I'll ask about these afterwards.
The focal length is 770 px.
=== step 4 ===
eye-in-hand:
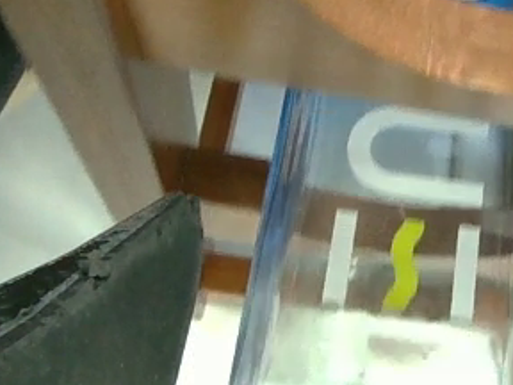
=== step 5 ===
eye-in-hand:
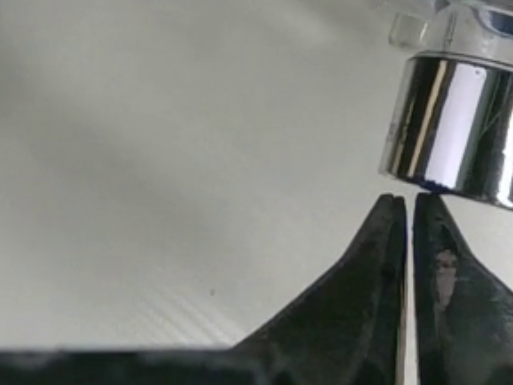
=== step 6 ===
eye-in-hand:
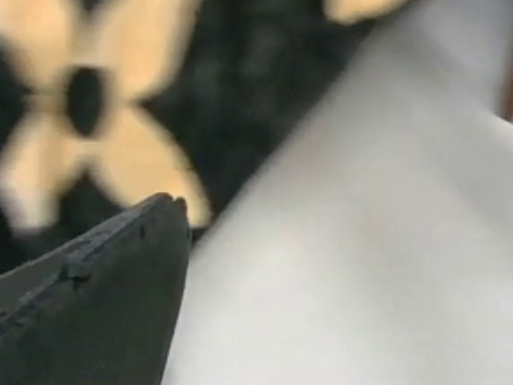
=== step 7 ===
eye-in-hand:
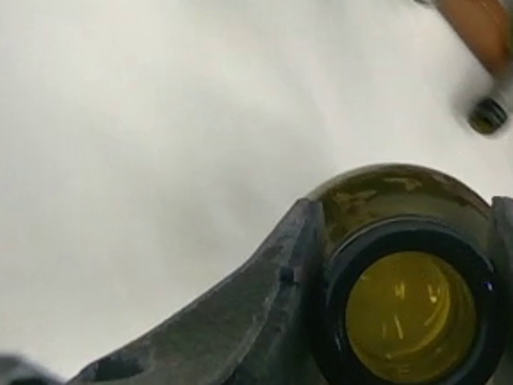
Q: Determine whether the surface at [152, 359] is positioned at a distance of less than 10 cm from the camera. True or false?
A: True
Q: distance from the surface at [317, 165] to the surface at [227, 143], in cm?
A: ~5.9 cm
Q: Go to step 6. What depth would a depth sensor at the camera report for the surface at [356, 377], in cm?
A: ~48.2 cm
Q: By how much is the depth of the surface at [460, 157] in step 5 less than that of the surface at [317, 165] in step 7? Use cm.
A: 35.5 cm
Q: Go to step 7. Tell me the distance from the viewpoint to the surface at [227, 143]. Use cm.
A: ~44.8 cm
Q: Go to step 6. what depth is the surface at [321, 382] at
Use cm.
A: ~48.5 cm
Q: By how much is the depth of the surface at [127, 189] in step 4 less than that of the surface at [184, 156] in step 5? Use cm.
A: 12.6 cm
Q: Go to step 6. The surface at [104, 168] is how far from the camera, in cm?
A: ~37.9 cm
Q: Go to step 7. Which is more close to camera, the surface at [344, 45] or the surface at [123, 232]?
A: The surface at [123, 232]
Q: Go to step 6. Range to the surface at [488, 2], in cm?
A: ~57.5 cm
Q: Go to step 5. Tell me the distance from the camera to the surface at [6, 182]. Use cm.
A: ~31.3 cm
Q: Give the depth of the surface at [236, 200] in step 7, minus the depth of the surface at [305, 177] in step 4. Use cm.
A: 28.5 cm
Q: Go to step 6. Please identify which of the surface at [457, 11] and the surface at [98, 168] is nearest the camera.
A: The surface at [98, 168]
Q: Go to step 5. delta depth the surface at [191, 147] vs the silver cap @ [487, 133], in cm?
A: ~19.2 cm
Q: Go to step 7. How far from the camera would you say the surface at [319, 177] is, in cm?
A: ~47.0 cm
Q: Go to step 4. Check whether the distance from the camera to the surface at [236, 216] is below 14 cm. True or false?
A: False
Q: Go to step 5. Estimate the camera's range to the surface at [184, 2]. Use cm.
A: ~30.5 cm
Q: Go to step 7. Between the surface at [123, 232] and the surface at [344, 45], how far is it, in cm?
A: ~19.1 cm
